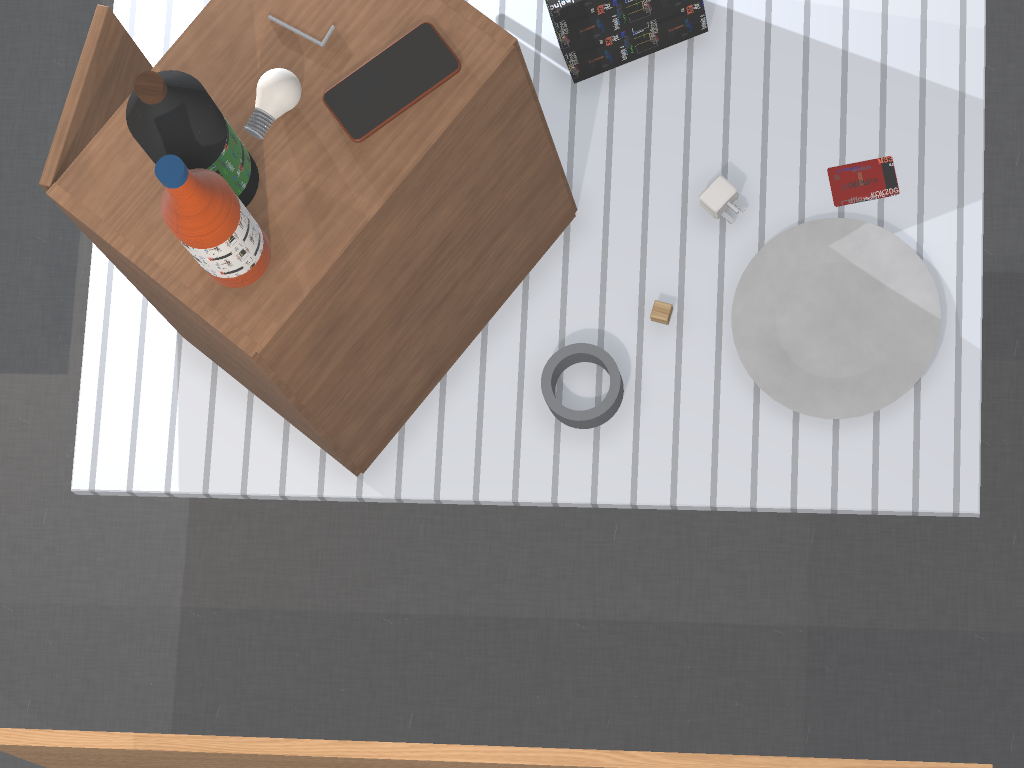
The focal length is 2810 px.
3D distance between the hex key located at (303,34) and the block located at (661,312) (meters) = 0.7
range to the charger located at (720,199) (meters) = 3.6
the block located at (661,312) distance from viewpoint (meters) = 3.6
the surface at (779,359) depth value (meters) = 3.6
